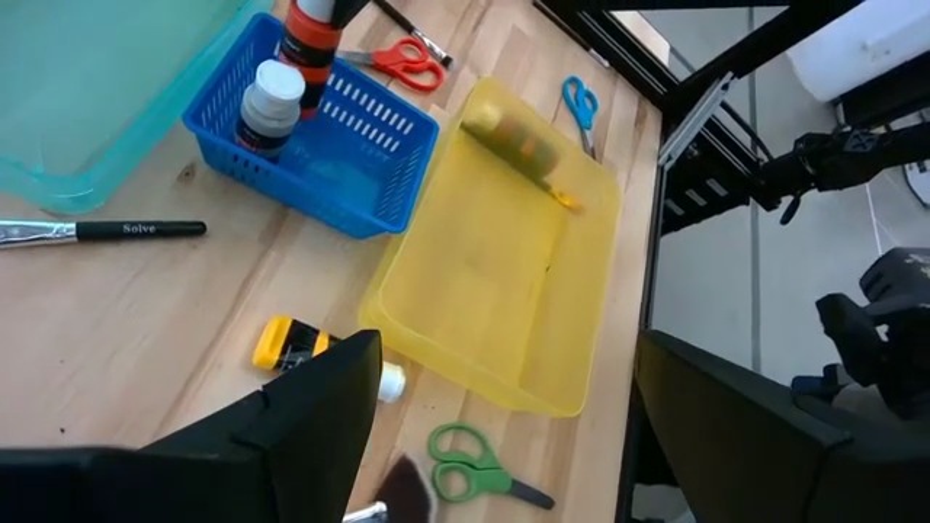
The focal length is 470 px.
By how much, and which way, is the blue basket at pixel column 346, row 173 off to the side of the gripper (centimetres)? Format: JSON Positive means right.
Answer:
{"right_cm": -11.2}
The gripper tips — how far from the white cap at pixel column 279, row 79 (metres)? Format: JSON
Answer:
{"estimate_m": 0.237}
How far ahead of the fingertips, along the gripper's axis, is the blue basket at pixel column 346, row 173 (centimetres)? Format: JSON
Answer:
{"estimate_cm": 29.5}
